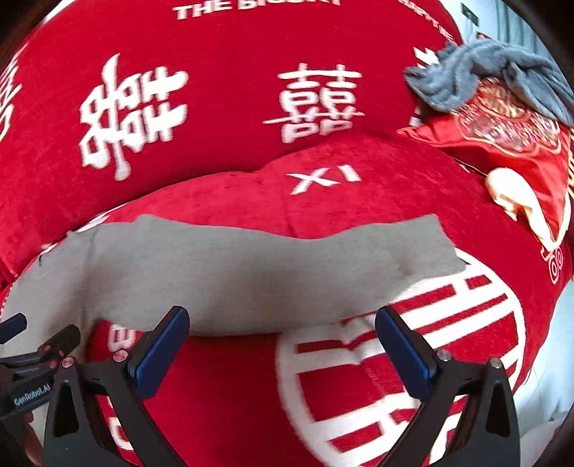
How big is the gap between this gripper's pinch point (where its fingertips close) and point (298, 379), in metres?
0.07

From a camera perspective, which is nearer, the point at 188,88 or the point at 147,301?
the point at 147,301

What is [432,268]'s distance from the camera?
0.18 m

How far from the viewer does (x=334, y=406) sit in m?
0.13

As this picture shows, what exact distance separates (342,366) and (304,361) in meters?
0.03

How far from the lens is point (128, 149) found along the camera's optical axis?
0.833 ft

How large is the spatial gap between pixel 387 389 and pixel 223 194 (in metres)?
0.31

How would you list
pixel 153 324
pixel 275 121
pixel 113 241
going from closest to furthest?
pixel 153 324 → pixel 113 241 → pixel 275 121

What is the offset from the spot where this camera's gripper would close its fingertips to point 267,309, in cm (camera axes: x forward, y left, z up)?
(5.1, 1.3, -1.7)

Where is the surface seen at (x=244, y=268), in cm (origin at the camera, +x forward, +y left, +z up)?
(20.9, 3.6, -2.2)

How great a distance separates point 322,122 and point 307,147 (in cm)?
5.8

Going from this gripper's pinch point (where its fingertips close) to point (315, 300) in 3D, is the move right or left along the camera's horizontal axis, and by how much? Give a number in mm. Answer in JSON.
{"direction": "right", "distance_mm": 28}

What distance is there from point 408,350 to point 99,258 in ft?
1.05

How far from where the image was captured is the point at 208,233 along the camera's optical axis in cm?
23.6

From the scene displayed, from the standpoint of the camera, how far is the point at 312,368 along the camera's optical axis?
15.0cm

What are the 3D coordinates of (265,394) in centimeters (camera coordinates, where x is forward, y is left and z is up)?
(13.3, 1.2, -10.7)

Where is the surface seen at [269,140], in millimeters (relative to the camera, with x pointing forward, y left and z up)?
(357, 21, 183)

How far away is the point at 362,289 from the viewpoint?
0.629 feet

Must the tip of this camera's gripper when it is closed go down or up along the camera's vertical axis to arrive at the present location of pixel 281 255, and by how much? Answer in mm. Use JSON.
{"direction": "up", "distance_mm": 26}

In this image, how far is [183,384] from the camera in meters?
0.13

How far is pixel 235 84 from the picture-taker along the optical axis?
0.28 meters

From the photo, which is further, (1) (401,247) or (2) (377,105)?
(2) (377,105)

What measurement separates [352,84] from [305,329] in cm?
40.1

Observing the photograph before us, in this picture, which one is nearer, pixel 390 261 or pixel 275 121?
pixel 390 261

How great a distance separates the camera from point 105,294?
178 millimetres

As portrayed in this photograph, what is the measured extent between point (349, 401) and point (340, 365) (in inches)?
1.27

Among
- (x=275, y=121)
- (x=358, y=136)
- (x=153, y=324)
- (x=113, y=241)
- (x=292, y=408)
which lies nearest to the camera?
(x=292, y=408)
